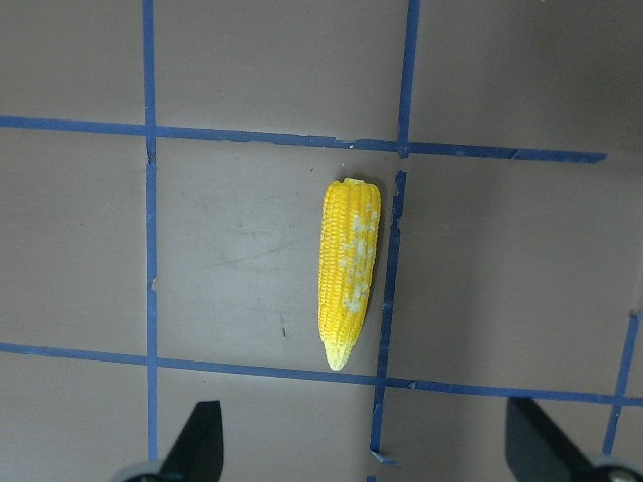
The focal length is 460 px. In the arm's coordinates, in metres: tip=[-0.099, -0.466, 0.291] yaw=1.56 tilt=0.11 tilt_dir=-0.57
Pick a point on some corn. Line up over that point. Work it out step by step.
Corn: at (352, 201)
Going straight down, the gripper lands at: (355, 250)
Offset right in the image ≈ -0.003 m
Offset up in the image ≈ 0.043 m
Image right, in the arm's axes = (cos(yaw), sin(yaw)) = (cos(1.56), sin(1.56)) = (0.011, 1.000)
Image up, in the arm's axes = (-sin(yaw), cos(yaw)) = (-1.000, 0.011)
Move = offset right × image right + offset up × image up = -0.003 × (0.011, 1.000) + 0.043 × (-1.000, 0.011) = (-0.043, -0.003) m
Target = tip + move = (-0.099, -0.466) + (-0.043, -0.003) = (-0.142, -0.469) m
Distance to move = √((-0.043)² + (-0.003)²) = 0.043 m
Already lined up (within 0.02 m)? 0.043 ≥ 0.02, so no
